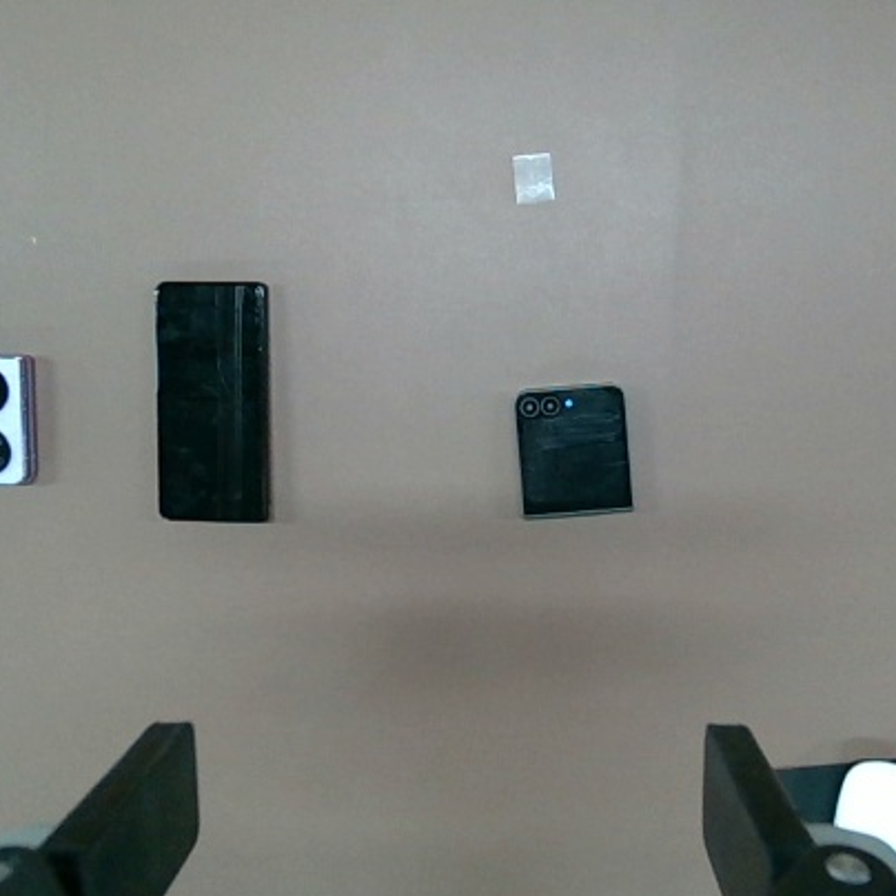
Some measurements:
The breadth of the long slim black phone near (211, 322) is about 72 millimeters.
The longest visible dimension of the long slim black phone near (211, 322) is 156 millimeters.
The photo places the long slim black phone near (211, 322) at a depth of 560 millimeters.
